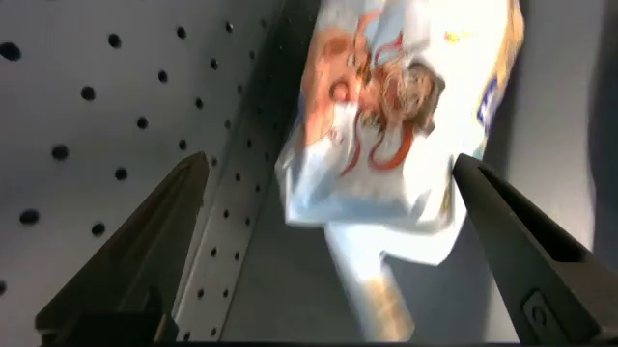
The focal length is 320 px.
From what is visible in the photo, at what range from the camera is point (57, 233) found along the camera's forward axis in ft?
0.428

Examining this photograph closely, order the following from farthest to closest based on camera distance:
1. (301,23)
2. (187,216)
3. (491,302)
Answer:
1. (301,23)
2. (491,302)
3. (187,216)

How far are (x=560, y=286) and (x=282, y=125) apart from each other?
0.654 feet

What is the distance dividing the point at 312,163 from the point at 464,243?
115 mm

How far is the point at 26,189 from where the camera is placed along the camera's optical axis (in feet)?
0.394

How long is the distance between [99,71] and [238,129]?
0.086 meters

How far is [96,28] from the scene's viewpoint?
0.433 feet

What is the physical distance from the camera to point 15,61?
11.2 centimetres

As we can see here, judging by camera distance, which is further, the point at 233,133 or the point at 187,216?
the point at 233,133

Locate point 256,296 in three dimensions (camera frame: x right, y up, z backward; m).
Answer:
(-0.033, -0.077, -0.213)

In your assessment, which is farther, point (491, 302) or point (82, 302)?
point (491, 302)

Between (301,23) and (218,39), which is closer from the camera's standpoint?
(218,39)

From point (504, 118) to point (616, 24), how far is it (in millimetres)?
78

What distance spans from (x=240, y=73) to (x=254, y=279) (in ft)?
0.449

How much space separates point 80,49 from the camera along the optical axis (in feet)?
0.421

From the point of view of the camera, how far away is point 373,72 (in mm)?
105

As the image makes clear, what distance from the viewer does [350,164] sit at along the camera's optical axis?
0.106 metres

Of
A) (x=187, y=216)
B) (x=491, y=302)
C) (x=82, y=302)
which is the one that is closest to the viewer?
(x=82, y=302)

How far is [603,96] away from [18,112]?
0.267 meters

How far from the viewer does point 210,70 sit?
0.184 metres

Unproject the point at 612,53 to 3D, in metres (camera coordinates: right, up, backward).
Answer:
(0.168, 0.070, -0.172)

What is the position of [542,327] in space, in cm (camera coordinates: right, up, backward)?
(5.8, -3.6, -7.7)

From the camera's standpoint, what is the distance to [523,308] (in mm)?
84
